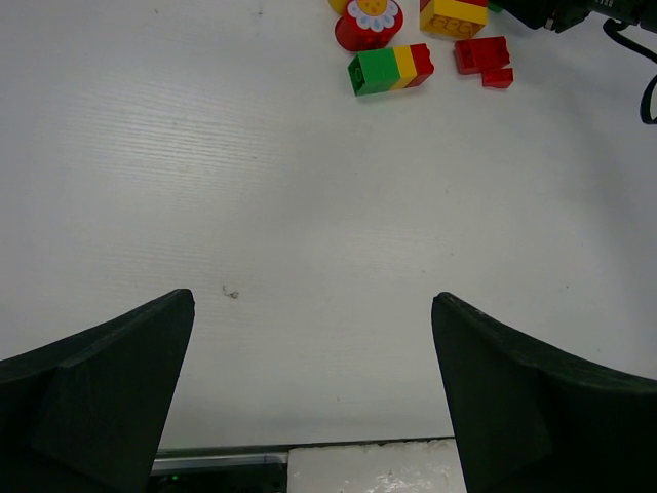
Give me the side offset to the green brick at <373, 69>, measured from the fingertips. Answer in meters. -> Probably 0.051 metres to the right.
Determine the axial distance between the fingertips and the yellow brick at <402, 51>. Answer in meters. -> Still 0.321 metres.
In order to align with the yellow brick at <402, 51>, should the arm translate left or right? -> Looks like right.
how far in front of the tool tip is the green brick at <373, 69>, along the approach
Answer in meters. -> Something like 0.298 metres.
